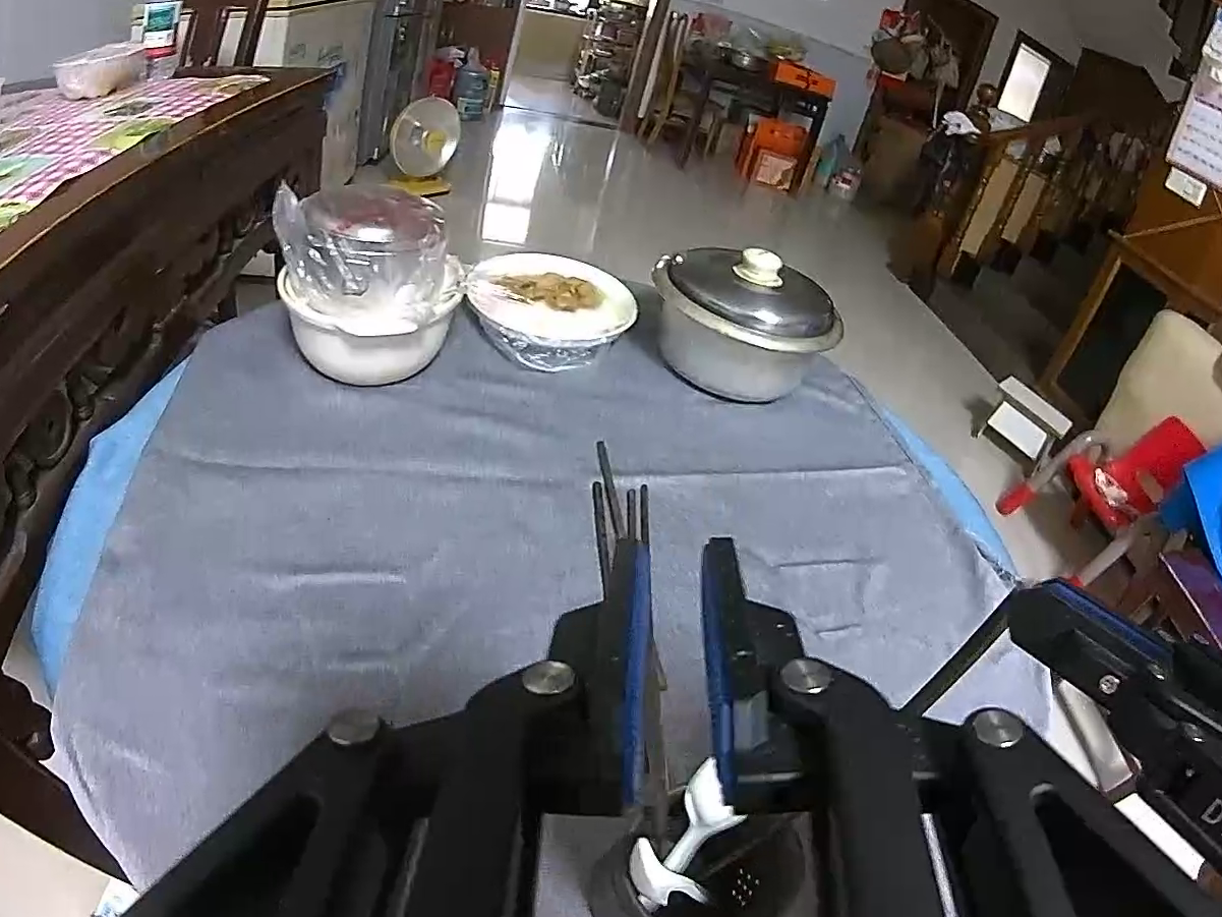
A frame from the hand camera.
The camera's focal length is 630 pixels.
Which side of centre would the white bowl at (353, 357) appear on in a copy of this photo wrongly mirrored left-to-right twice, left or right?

left

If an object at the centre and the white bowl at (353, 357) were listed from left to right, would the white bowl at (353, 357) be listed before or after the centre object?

before

